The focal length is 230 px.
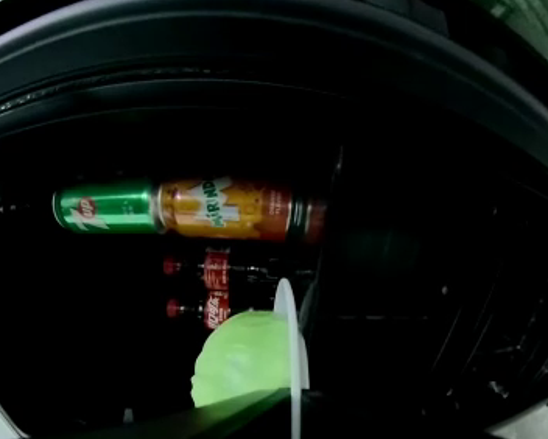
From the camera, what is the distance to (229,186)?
168 mm

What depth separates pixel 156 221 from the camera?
17.2 centimetres

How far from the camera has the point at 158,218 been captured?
17.1cm

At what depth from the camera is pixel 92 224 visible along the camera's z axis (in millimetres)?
174

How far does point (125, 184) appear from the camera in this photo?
166 millimetres
